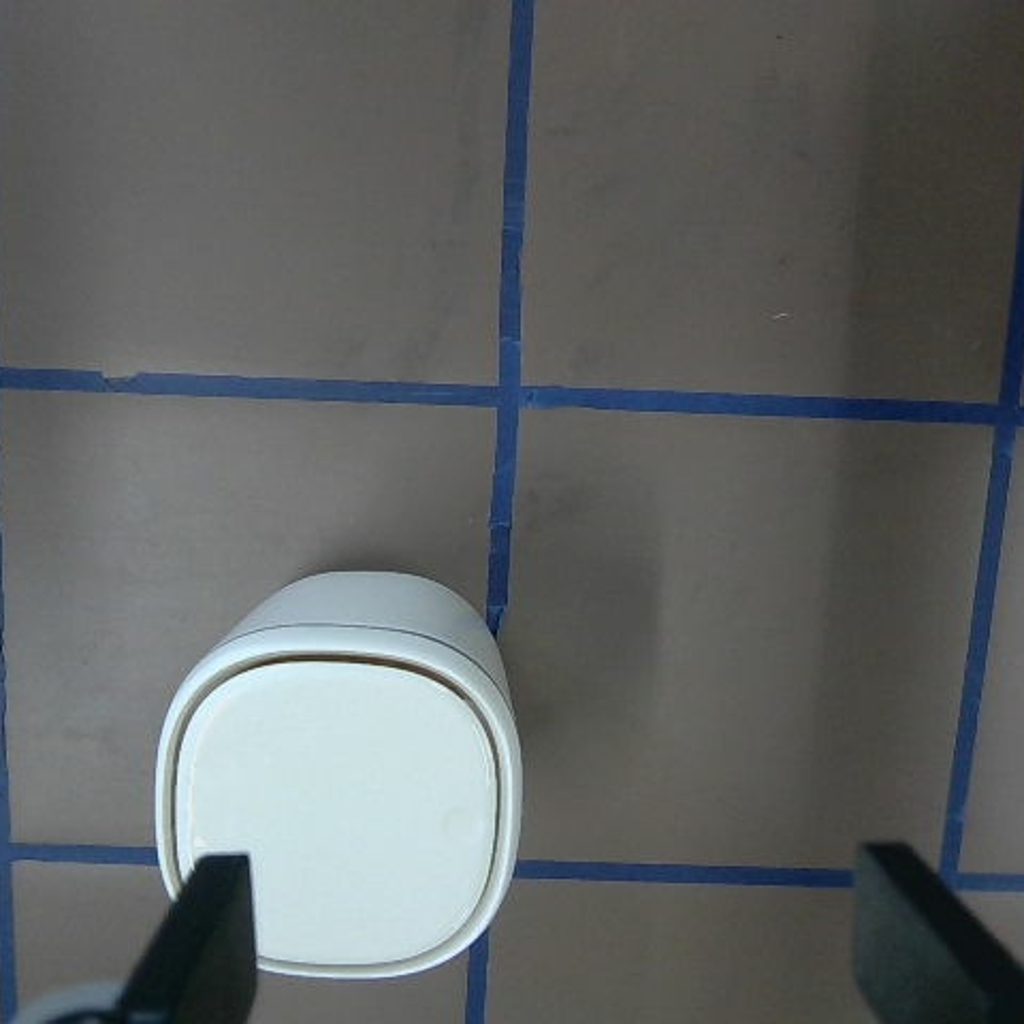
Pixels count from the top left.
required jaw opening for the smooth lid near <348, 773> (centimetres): 11.3
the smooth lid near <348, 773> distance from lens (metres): 0.345
